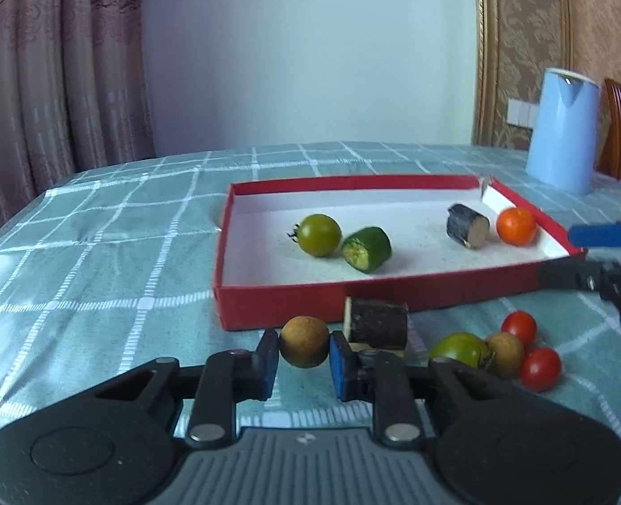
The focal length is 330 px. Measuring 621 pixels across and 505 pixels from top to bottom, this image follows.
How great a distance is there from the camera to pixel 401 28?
0.94 metres

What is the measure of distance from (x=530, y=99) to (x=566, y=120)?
24.71 inches

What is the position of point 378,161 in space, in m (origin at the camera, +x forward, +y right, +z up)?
(0.534, 0.113, 0.152)

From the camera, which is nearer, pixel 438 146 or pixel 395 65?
pixel 438 146

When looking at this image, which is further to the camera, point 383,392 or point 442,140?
point 442,140

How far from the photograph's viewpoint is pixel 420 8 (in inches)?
35.17

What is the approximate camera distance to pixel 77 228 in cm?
33.6

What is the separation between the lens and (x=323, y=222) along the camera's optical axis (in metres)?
0.27

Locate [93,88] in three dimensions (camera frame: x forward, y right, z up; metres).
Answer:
(0.770, -0.662, 0.505)

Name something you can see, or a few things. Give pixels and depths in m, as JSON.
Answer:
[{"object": "orange", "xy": [516, 226], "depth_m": 0.285}, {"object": "blue kettle", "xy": [563, 132], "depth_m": 0.459}, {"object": "round brown longan", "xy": [304, 342], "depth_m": 0.140}, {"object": "red tray", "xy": [404, 293], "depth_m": 0.202}, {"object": "checked tablecloth", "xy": [92, 259], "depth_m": 0.274}, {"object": "green tomato", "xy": [460, 349], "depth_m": 0.150}]

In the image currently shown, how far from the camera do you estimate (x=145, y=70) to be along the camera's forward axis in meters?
1.06

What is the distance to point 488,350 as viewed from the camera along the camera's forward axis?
14.9 cm

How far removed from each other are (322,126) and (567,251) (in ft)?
3.40

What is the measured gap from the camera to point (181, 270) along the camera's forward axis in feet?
0.87

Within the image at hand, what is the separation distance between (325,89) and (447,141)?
491 mm

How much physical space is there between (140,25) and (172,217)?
1.16 m

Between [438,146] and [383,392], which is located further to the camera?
[438,146]

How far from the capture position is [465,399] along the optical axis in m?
0.07
